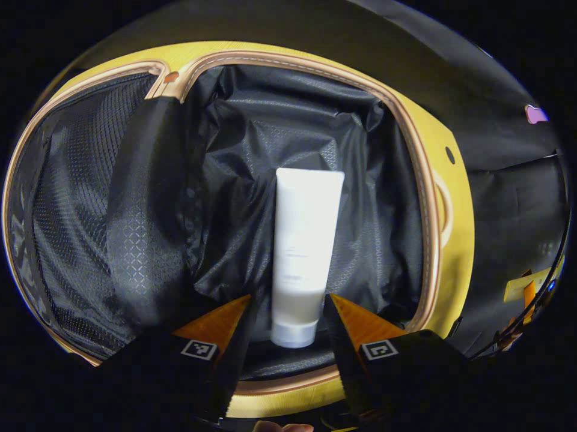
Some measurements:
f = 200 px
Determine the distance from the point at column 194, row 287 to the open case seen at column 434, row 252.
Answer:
0.20 m
